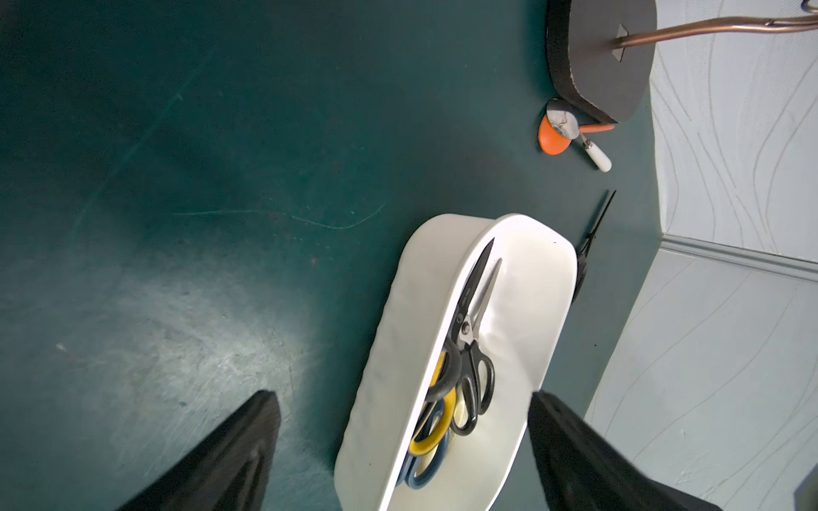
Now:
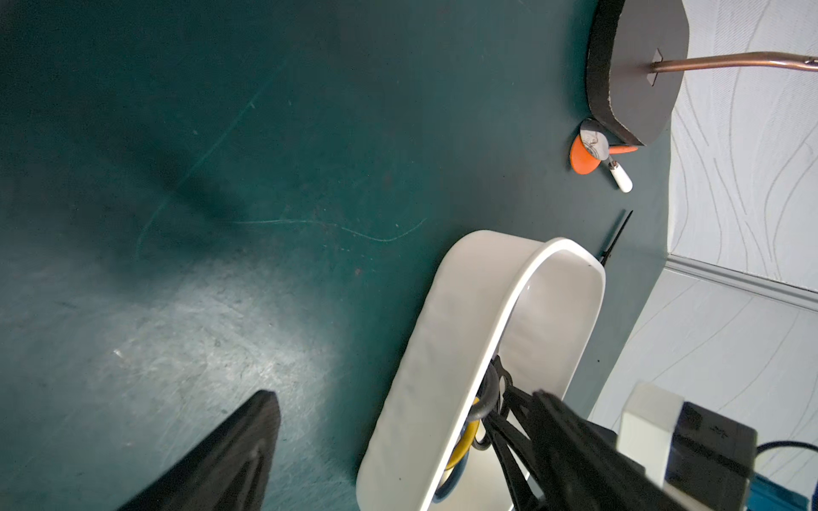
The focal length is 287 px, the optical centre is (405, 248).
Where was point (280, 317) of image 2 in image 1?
[234, 307]
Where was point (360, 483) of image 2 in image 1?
[337, 473]
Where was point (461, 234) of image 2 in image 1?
[423, 219]
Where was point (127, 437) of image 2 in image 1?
[80, 431]
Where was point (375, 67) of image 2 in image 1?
[310, 55]
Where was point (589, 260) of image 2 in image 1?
[552, 237]
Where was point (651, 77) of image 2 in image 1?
[617, 52]
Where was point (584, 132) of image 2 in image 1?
[551, 112]
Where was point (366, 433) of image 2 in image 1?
[341, 423]
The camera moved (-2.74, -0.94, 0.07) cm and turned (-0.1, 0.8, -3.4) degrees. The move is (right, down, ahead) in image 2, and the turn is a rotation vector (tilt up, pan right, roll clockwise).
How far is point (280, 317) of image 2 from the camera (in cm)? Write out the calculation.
Same point in image 1: (234, 307)
Lens distortion: small
With the camera's turn undone = (234, 307) rotated by (0.1, -0.8, 3.4) degrees = (225, 297)
Parallax in x = 225 - 280 = -55 px
Pixels from centre = 225 - 405 = -180 px
Depth = (focal length * move right - pixels from centre * move ahead) / parallax = (287 * (-2.74) - (-180) * 0.07) / (-55) = (-786.38 - (-12.6)) / (-55) = -773.78 / (-55) = 14.1 cm
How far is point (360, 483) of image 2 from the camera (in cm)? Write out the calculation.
Same point in image 1: (337, 473)
Lens distortion: small, but non-square pixels can throw off triangulation
Estimated depth ~ 20.2 cm
